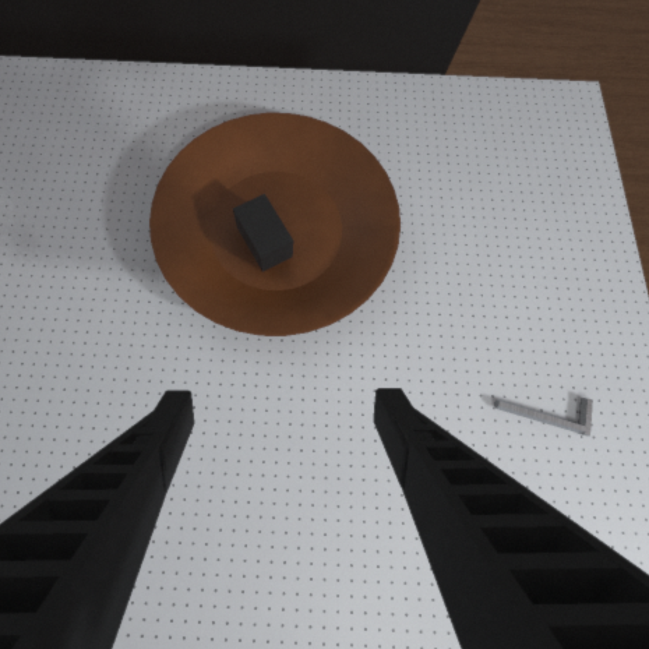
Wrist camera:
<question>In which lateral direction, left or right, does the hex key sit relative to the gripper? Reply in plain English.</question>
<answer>Right, I think.</answer>
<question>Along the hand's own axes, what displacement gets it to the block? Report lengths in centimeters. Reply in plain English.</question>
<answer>1.3 centimeters left, 5.4 centimeters up and 13.8 centimeters forward, gripper frame.</answer>
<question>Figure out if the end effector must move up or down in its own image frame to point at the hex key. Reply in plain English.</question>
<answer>Down, as the camera sees it.</answer>
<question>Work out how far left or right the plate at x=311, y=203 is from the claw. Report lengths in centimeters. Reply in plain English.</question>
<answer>Probably 2.3 centimeters right.</answer>
